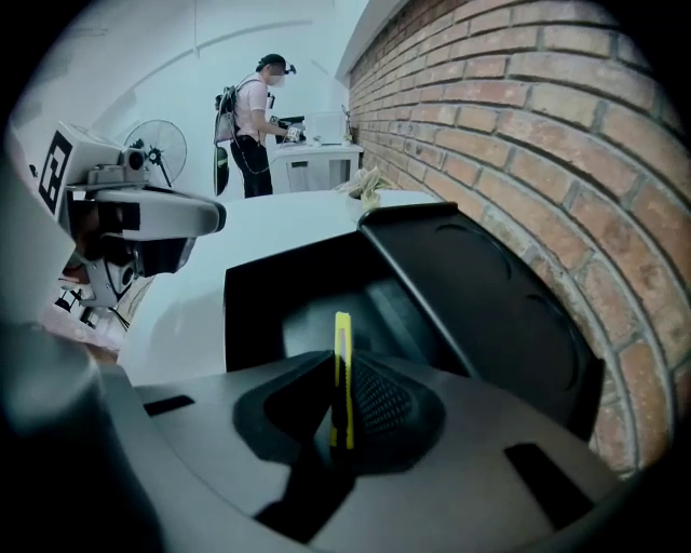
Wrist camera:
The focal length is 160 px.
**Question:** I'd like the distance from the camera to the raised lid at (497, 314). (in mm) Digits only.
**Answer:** 86

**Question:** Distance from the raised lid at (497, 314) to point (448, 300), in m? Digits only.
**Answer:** 0.039

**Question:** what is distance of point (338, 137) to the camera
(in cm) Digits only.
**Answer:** 96.7

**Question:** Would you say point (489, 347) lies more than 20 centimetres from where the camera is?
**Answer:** No

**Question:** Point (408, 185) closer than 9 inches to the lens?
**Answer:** No

